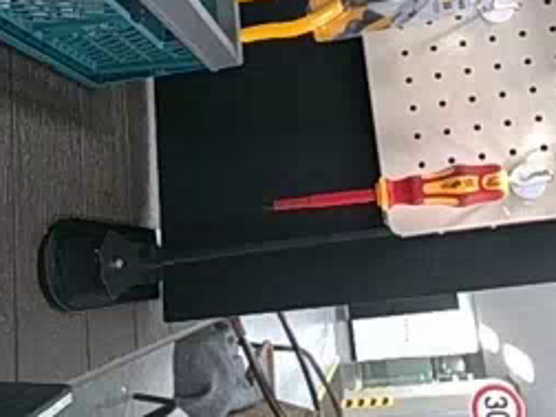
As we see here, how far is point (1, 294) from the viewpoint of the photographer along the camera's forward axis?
35.0cm

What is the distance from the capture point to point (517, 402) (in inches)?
153.41

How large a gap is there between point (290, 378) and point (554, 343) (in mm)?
2261

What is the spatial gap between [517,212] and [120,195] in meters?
0.397

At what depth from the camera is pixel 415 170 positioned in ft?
1.510

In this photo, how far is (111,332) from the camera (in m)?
0.470

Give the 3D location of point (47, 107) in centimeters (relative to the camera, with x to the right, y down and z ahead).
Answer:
(-19.5, -8.7, 41.7)

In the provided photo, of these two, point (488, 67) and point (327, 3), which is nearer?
point (327, 3)

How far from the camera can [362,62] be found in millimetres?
523

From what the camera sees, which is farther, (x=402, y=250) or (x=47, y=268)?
(x=402, y=250)

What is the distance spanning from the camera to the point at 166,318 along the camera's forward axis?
0.550 meters

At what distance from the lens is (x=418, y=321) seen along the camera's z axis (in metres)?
4.507

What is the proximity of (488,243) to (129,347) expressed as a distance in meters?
0.373

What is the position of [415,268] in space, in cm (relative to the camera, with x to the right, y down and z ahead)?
(14.2, 6.1, 48.5)

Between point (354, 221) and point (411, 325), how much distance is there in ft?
14.177

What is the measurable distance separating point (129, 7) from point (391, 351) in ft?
15.066

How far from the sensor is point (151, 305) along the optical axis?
0.542m

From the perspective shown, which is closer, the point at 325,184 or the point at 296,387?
the point at 325,184

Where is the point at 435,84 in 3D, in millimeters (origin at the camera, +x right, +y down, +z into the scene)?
(158, -124, 463)

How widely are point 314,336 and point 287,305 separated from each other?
147.10 inches

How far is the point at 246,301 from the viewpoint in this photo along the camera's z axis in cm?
53.0

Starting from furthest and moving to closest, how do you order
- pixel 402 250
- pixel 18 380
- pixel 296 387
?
pixel 296 387
pixel 402 250
pixel 18 380

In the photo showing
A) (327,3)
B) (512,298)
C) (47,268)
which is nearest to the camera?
(47,268)
